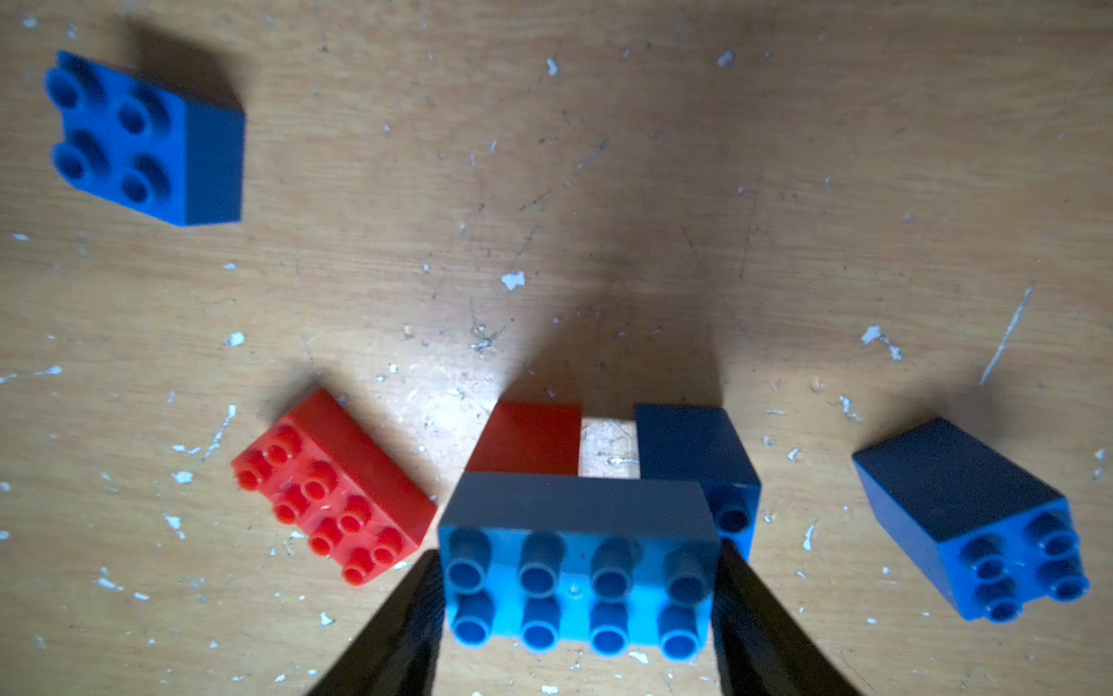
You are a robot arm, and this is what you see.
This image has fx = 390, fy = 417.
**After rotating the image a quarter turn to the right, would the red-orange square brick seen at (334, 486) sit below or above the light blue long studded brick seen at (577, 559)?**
Above.

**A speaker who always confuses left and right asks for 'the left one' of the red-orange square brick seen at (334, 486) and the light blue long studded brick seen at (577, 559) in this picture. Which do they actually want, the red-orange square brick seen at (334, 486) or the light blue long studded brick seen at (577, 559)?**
The light blue long studded brick.

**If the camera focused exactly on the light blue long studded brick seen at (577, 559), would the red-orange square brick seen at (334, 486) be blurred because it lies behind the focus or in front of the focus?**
Behind the focus.

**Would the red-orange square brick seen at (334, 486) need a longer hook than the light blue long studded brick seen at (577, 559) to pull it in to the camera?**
Yes.

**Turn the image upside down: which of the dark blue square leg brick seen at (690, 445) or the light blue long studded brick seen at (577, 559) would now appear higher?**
The light blue long studded brick.

